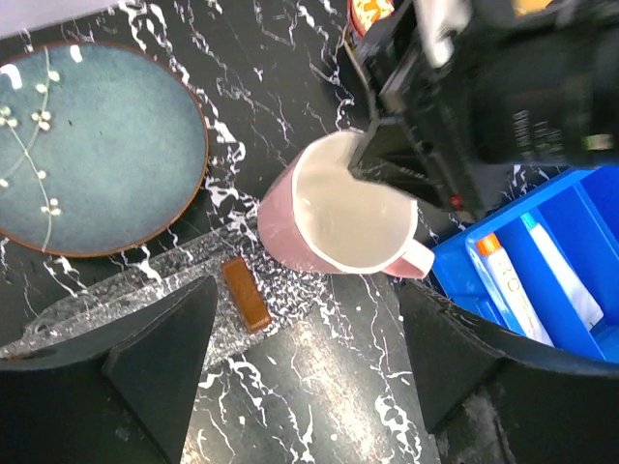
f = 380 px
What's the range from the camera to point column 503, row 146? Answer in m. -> around 0.142 metres
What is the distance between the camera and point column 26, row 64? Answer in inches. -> around 13.9 inches
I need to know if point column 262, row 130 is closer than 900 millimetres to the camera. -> yes
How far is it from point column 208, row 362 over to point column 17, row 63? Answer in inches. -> around 13.0 inches
